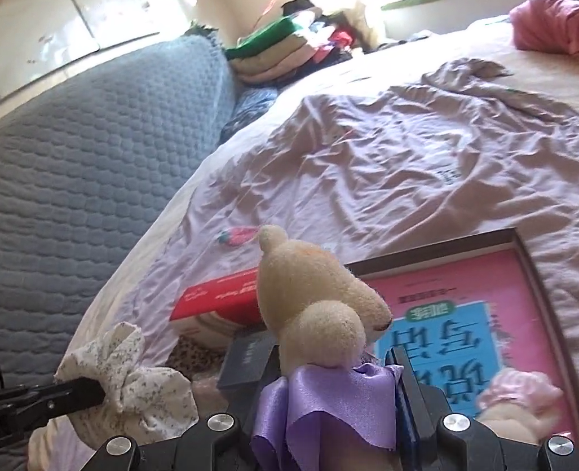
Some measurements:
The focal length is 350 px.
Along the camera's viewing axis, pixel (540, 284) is 25 cm out.
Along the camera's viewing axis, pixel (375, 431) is 7 cm out.
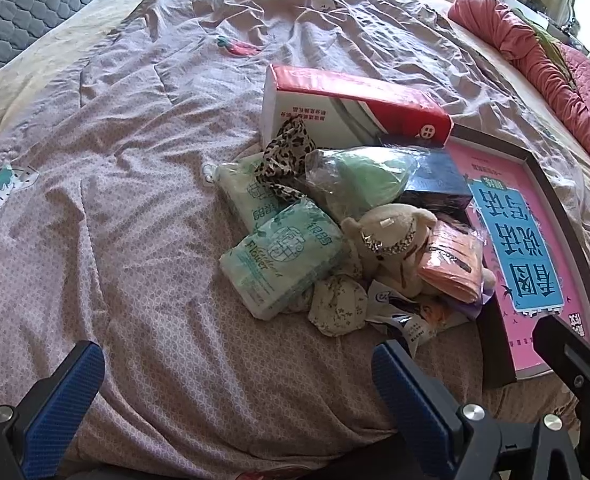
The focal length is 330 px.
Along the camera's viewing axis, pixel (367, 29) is 61 cm out.
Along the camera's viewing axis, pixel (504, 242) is 32 cm out.
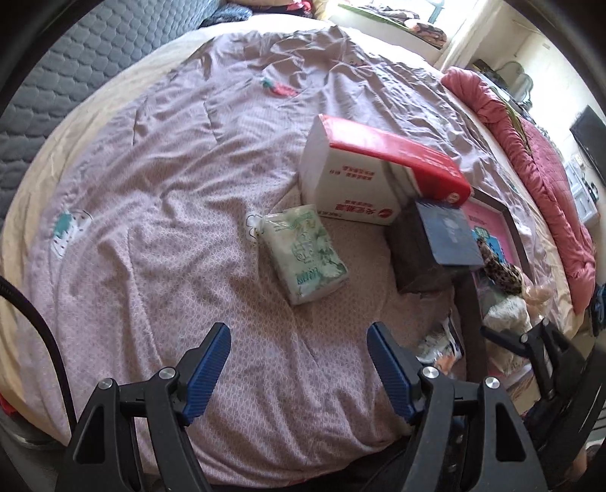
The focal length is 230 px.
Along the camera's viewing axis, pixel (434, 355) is 18 cm out.
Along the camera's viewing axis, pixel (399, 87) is 48 cm out.
